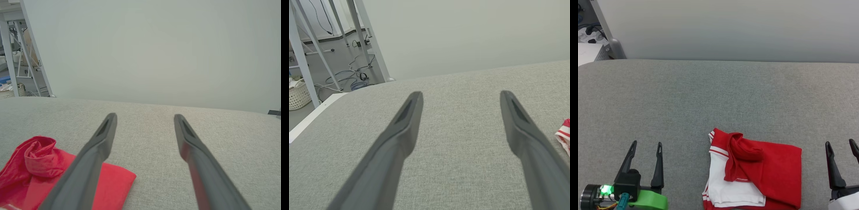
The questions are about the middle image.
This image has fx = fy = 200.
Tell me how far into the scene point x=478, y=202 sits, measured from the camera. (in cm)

21.9 cm.

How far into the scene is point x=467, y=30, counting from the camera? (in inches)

25.6 in.

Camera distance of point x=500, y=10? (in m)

0.583 m.

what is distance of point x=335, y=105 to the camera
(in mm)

519 mm.

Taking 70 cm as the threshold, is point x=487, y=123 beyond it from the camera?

No.

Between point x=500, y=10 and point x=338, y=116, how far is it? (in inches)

21.7 in.

